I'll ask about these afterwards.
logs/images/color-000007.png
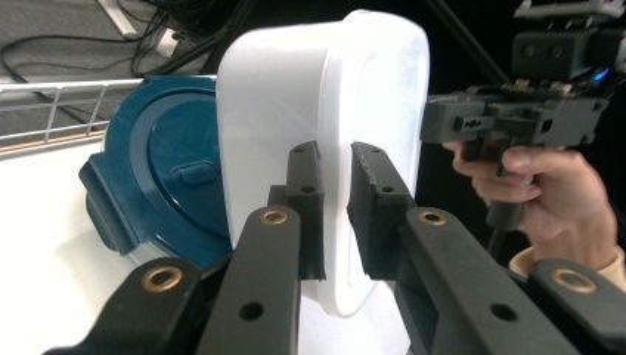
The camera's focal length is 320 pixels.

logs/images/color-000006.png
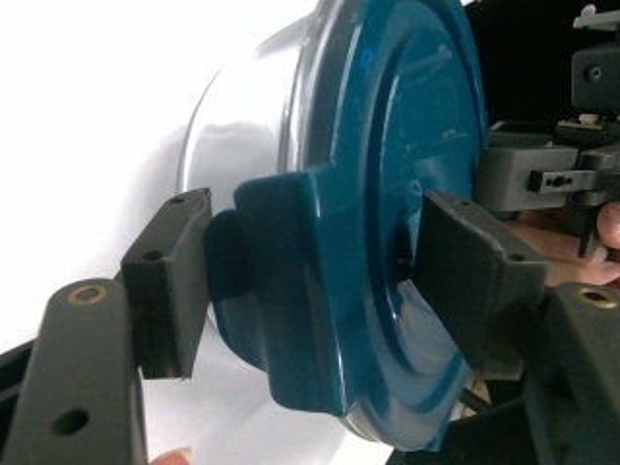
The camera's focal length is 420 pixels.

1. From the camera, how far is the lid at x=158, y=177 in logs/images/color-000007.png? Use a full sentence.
From the lens, the lid at x=158, y=177 in logs/images/color-000007.png is about 167mm away.
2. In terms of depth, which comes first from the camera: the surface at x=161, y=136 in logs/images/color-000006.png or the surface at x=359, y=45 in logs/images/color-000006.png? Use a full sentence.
Between the surface at x=161, y=136 in logs/images/color-000006.png and the surface at x=359, y=45 in logs/images/color-000006.png, the one closer to the camera is the surface at x=359, y=45 in logs/images/color-000006.png.
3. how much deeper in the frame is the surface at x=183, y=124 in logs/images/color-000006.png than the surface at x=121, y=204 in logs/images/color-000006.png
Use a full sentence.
The surface at x=183, y=124 in logs/images/color-000006.png is more remote from the camera than the surface at x=121, y=204 in logs/images/color-000006.png by 29mm.
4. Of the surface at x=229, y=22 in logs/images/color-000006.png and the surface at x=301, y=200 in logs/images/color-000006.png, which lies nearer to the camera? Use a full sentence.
Checking the surface at x=229, y=22 in logs/images/color-000006.png against the surface at x=301, y=200 in logs/images/color-000006.png, the one with less depth is the surface at x=301, y=200 in logs/images/color-000006.png.
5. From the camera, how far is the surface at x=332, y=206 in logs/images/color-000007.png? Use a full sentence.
The surface at x=332, y=206 in logs/images/color-000007.png sits 124mm from the camera.
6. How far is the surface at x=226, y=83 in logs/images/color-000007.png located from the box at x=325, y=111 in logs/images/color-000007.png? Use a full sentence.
The real-world distance between the surface at x=226, y=83 in logs/images/color-000007.png and the box at x=325, y=111 in logs/images/color-000007.png is approximately 55mm.
